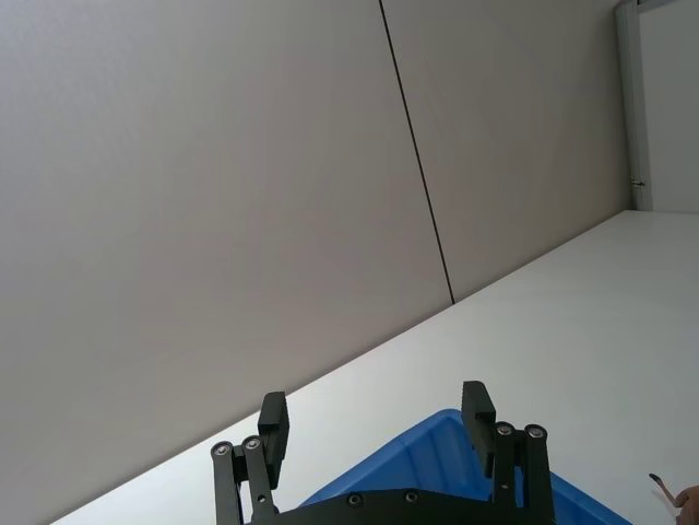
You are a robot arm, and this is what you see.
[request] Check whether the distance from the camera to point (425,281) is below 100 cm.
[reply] Yep.
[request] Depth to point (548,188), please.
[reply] 71.5 cm.
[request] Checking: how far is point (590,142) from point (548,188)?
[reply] 12.1 cm.
